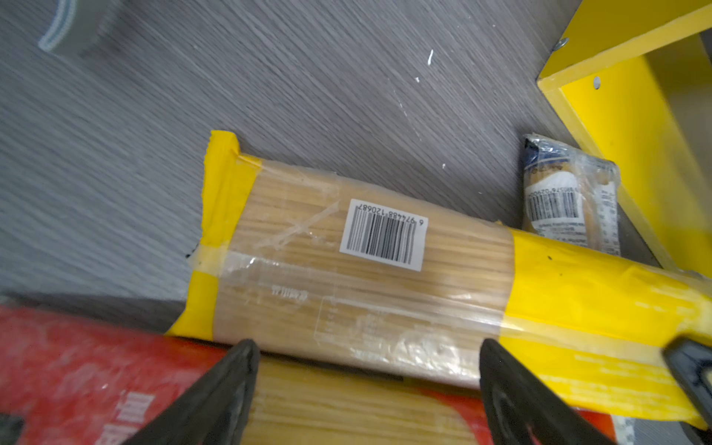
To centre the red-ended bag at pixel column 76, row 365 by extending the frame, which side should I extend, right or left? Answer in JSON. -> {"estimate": "left"}
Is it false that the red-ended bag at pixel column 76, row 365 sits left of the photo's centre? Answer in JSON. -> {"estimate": "no"}
